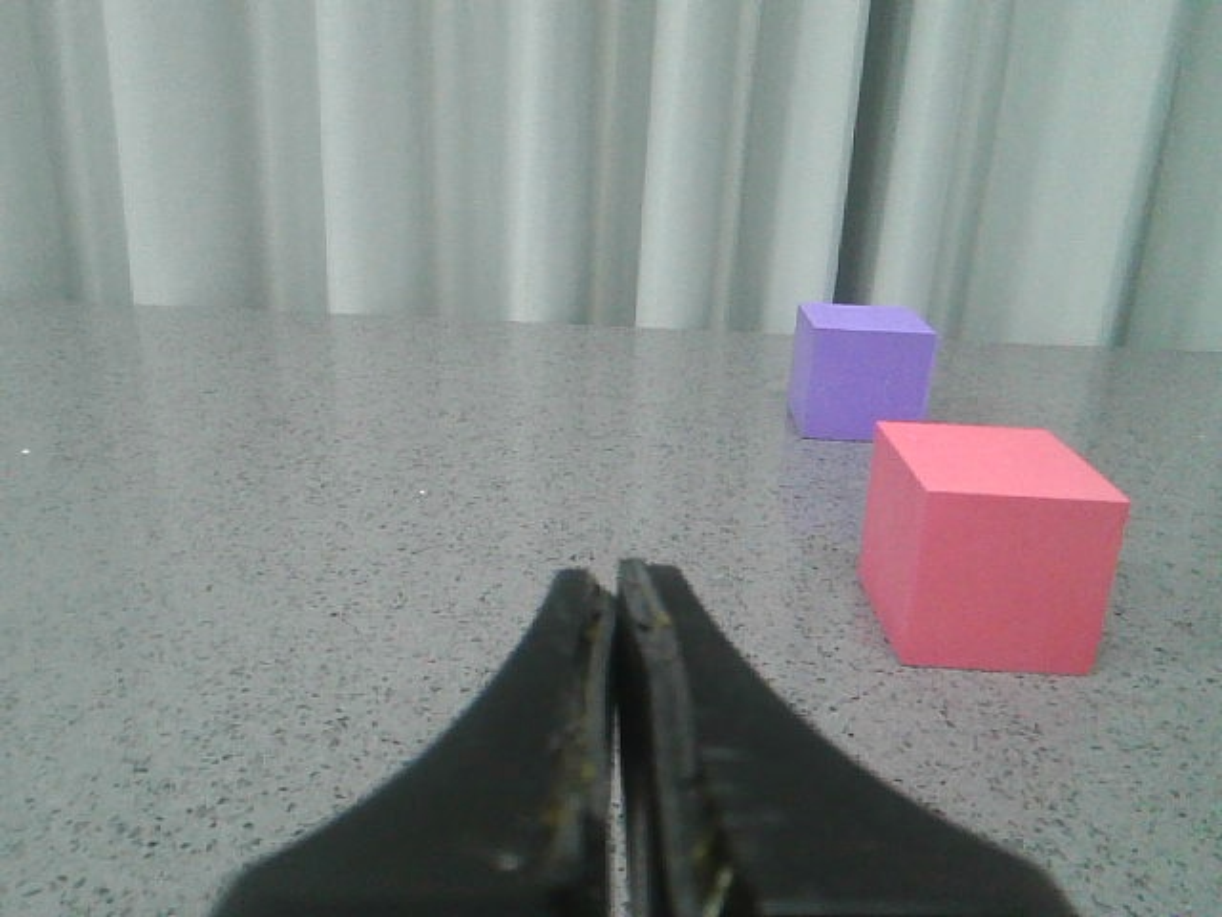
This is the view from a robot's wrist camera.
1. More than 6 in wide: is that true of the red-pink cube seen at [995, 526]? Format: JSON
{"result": false}
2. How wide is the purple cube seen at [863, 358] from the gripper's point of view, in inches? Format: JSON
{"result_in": 2.7}
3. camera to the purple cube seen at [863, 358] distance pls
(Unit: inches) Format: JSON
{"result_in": 18.7}
